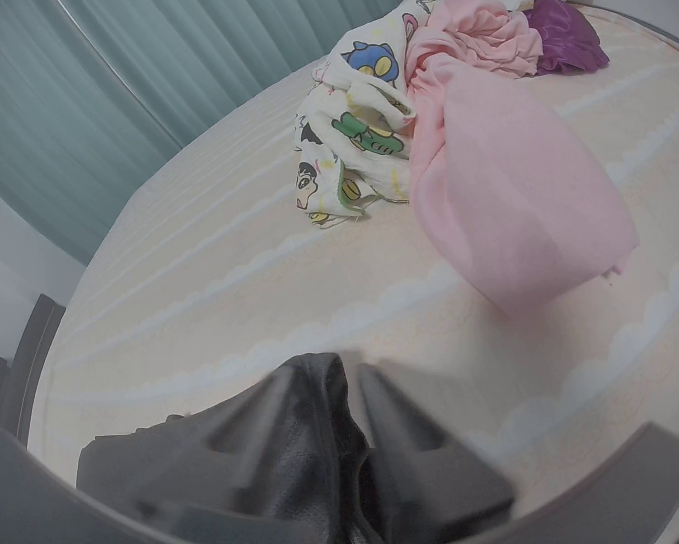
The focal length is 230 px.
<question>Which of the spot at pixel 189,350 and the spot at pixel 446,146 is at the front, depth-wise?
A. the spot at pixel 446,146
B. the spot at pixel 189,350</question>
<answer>A. the spot at pixel 446,146</answer>
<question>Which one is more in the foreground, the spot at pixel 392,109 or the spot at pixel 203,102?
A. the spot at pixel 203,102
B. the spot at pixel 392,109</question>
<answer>B. the spot at pixel 392,109</answer>
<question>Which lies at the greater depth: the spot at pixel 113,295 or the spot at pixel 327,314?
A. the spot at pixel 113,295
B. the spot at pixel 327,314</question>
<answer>A. the spot at pixel 113,295</answer>
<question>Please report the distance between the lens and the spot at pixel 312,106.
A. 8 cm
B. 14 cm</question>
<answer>B. 14 cm</answer>
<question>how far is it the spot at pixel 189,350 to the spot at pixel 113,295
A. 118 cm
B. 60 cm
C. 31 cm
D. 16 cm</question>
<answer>C. 31 cm</answer>
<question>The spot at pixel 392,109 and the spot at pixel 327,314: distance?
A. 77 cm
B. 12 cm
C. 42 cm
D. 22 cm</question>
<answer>B. 12 cm</answer>
